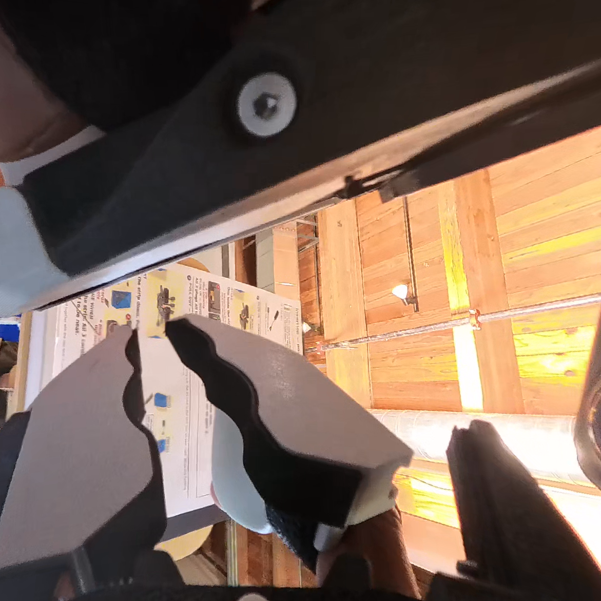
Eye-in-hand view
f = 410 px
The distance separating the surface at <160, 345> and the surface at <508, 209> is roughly 2.87 m.
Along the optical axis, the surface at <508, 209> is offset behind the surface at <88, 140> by 2.79 m.
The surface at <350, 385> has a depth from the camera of 3.54 m.
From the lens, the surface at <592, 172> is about 2.49 m away.
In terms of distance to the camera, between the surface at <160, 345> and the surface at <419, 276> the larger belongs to the surface at <419, 276>.
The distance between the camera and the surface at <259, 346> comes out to 0.11 m.
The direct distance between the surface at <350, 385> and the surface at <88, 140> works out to 3.59 m.
